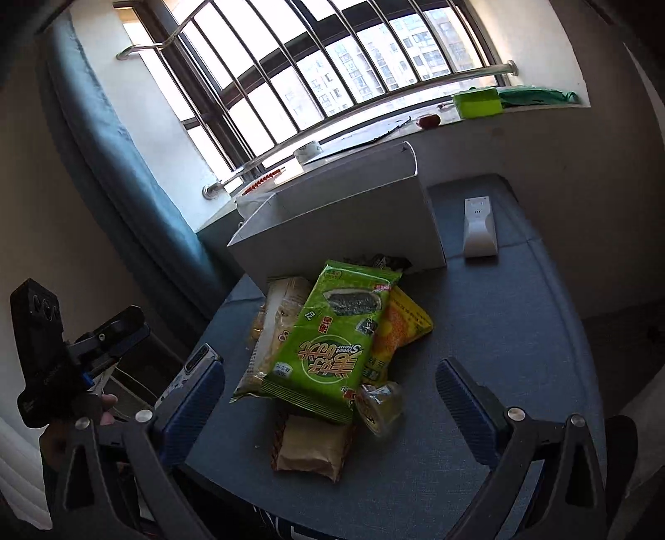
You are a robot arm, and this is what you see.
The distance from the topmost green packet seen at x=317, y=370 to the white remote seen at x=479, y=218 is 0.27 m.
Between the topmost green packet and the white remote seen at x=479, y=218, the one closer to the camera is the topmost green packet.
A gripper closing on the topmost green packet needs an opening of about 0.07 m.
